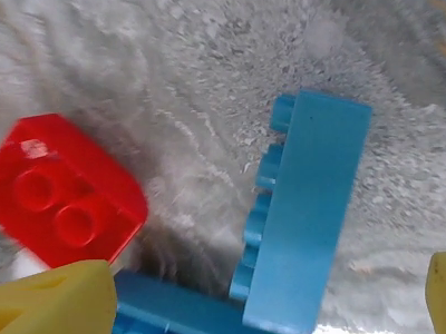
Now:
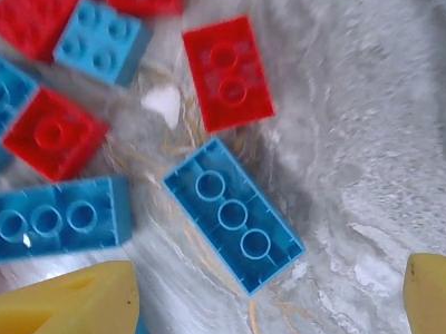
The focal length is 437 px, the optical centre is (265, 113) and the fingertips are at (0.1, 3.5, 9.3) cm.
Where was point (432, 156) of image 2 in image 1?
[395, 114]
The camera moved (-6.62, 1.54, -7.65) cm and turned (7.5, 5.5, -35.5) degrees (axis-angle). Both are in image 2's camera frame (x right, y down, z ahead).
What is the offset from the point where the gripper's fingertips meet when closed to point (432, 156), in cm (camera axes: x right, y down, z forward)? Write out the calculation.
Match in image 1: (395, 114)
Lens distortion: small
Corrected for the turn = (395, 114) rotated by (-7.5, -5.5, 35.5) degrees = (313, 230)
Parallax in x = 313 - 432 = -119 px
Pixels from centre = 313 - 265 = 48 px
Depth = (focal length × move right - pixels from centre × move ahead) / parallax = (437 × (-6.62) - 48 × (-7.65)) / (-119) = (-2892.94 - (-367.2)) / (-119) = -2525.74 / (-119) = 21.2 cm
Right of the camera = (x - centre x) × depth / focal length = (432 - 265) × 21.2 / 437 = 8.1 cm
Down from the camera = (y - centre y) × depth / focal length = (156 - 113) × 21.2 / 437 = 2.1 cm
From the fingertips = (right, down, depth) - fingertips = (8.1, 2.1, 21.2) - (0.1, 3.5, 9.3) = (8.0, -1.4, 11.9) cm
Is that point where the fingertips would close? no
